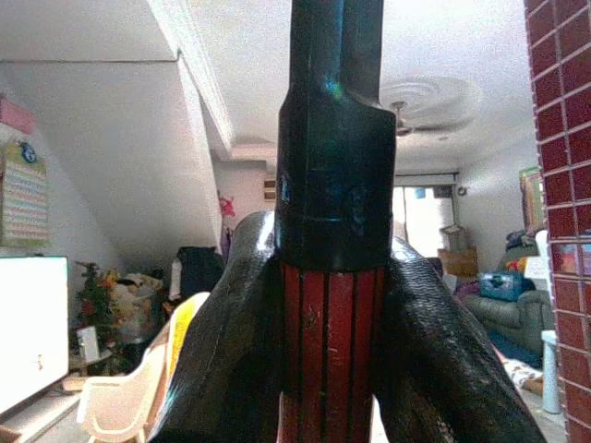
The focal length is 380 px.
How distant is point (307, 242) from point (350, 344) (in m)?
0.021

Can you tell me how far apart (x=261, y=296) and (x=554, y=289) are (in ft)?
2.049

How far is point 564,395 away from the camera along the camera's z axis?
52.4cm

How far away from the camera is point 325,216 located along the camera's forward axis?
0.063 meters

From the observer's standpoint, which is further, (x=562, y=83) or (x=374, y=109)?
(x=562, y=83)

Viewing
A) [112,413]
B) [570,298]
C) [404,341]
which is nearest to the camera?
[404,341]

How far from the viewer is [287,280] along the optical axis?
67 mm

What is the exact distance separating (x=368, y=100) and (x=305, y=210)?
2.1cm

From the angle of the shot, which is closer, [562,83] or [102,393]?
[562,83]

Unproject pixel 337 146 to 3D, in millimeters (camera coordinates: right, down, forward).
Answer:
(6, -12, 61)

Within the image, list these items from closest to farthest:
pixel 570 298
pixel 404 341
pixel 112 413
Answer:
1. pixel 404 341
2. pixel 570 298
3. pixel 112 413

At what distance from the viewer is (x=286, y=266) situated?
0.067 metres

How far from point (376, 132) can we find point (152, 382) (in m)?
1.116

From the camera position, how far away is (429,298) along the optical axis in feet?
0.205

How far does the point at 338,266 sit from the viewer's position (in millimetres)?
64

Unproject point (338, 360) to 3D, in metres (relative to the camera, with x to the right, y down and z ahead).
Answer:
(0.007, 0.026, 0.069)

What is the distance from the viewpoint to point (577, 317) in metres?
0.508

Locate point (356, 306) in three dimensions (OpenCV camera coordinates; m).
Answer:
(0.010, 0.015, 0.067)

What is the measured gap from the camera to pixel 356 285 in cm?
6.5

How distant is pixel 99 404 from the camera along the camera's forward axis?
39.63 inches

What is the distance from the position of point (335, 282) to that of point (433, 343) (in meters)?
0.018

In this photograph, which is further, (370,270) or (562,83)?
(562,83)

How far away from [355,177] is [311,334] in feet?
0.096
